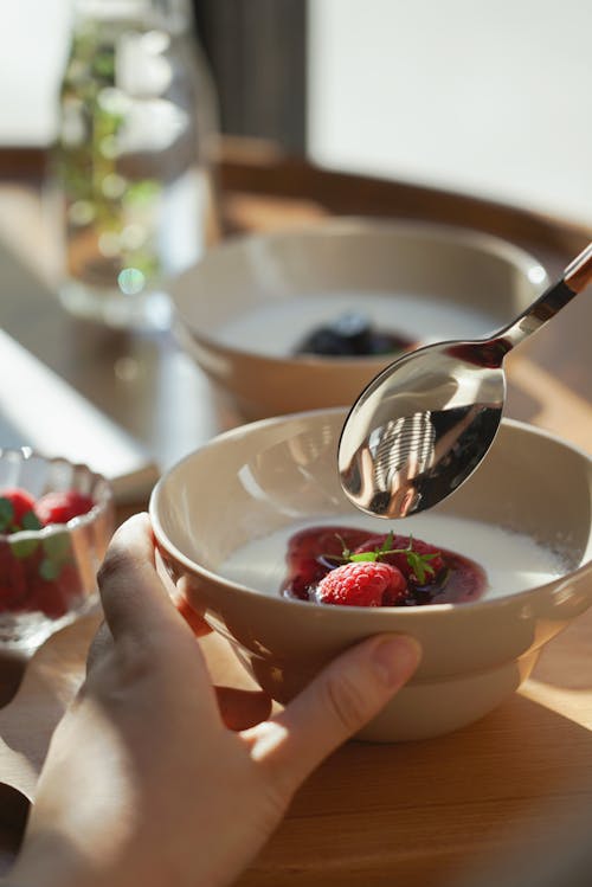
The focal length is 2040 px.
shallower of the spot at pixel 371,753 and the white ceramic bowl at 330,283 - The spot at pixel 371,753
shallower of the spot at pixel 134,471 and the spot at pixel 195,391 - The spot at pixel 134,471
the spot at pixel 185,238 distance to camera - 34.4 inches
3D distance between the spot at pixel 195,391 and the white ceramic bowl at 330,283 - 3.9 inches
